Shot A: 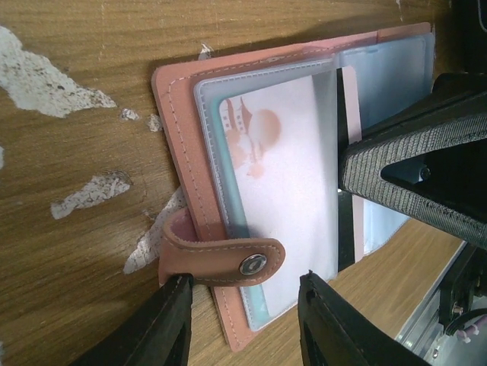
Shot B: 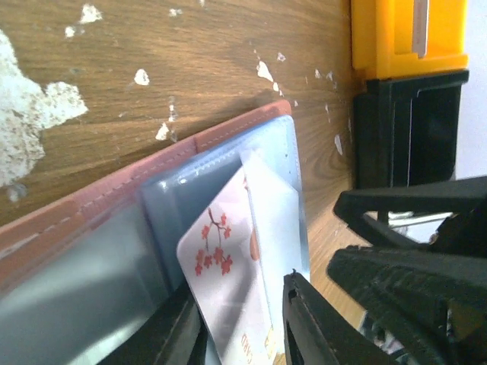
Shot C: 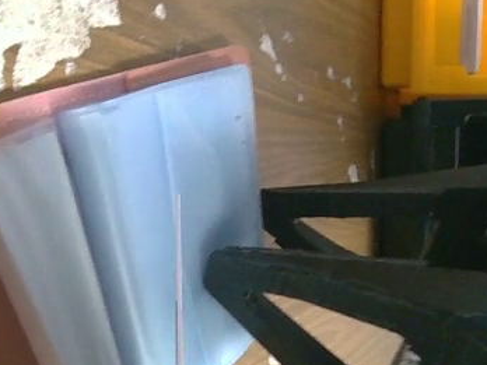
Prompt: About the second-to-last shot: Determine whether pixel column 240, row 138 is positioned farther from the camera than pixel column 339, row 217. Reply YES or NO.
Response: NO

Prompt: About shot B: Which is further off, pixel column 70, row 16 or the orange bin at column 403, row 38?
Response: Measured from the camera, the farther of pixel column 70, row 16 and the orange bin at column 403, row 38 is the orange bin at column 403, row 38.

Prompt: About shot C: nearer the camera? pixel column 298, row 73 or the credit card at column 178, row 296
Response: Between pixel column 298, row 73 and the credit card at column 178, row 296, the one more in the foreground is the credit card at column 178, row 296.

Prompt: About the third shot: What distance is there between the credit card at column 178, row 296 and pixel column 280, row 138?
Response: The distance separating the credit card at column 178, row 296 and pixel column 280, row 138 is roughly 101 mm.

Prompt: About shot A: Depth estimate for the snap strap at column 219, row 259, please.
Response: Relative to the camera, the snap strap at column 219, row 259 sits at a depth of 91 mm.

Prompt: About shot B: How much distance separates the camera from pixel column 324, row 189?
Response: The z-distance from the camera to pixel column 324, row 189 is 208 mm.

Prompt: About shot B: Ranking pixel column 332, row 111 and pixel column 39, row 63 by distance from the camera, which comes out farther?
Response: From the camera's viewpoint, the farther of pixel column 332, row 111 and pixel column 39, row 63 is pixel column 332, row 111.

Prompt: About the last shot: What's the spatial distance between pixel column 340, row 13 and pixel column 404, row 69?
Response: Measured point to point, pixel column 340, row 13 and pixel column 404, row 69 are 60 mm apart.

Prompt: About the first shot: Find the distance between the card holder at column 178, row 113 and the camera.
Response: The camera sees the card holder at column 178, row 113 at a depth of 84 mm.

